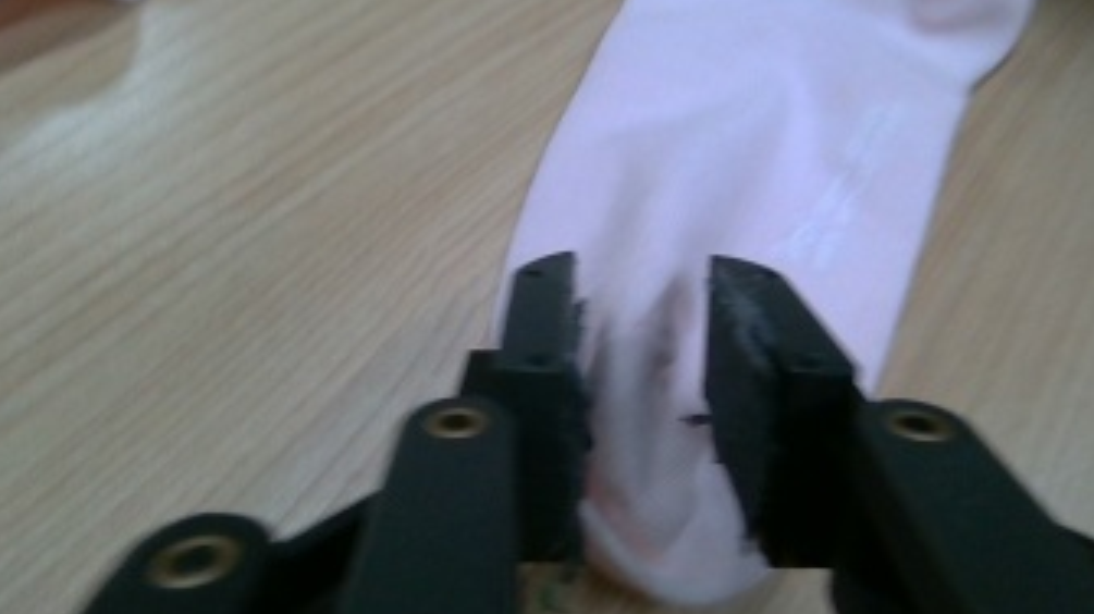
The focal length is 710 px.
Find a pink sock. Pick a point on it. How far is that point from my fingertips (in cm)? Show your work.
Where the fingertips would meet: pixel (632, 351), depth ≈ 11.4 cm
Pink sock: pixel (804, 40), depth ≈ 16.2 cm
Ahead = object depth - fingertip depth = 16.2 - 11.4 = 4.8 cm
Right of the fingertips ≈ 4.4 cm
Down from the fingertips ≈ -6.8 cm
Distance = √(ahead² + right² + down²) = √(4.8² + 4.4² + (-6.8)²) = 9.4 cm
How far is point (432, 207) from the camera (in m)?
0.13
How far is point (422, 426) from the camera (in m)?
0.07
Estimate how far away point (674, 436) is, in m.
0.10
